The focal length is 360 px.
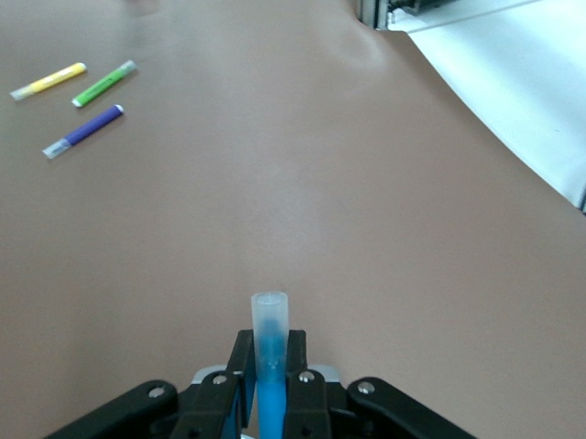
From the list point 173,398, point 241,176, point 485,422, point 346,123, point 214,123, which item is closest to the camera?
point 173,398

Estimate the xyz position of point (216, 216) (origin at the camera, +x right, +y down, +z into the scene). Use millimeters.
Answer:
(-93, -6, 421)

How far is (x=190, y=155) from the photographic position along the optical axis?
492mm

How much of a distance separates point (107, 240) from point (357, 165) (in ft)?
1.035

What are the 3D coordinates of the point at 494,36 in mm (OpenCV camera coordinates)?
(337, -312, 591)

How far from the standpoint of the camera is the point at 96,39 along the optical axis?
2.415 feet

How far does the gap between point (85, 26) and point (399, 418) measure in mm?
973

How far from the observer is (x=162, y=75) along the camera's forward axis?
0.622 metres

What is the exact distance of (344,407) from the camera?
10.8 cm

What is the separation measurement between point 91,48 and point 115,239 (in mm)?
517

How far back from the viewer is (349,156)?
455 mm

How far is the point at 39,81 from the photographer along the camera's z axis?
637 mm

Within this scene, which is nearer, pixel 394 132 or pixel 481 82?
pixel 394 132

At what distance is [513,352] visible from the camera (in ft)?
0.973

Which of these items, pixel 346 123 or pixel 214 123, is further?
pixel 214 123

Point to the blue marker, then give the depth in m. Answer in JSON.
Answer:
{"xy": [271, 343], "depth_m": 0.144}

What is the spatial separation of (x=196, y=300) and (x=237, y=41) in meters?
0.517

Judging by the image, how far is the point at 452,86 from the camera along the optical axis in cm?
51.9
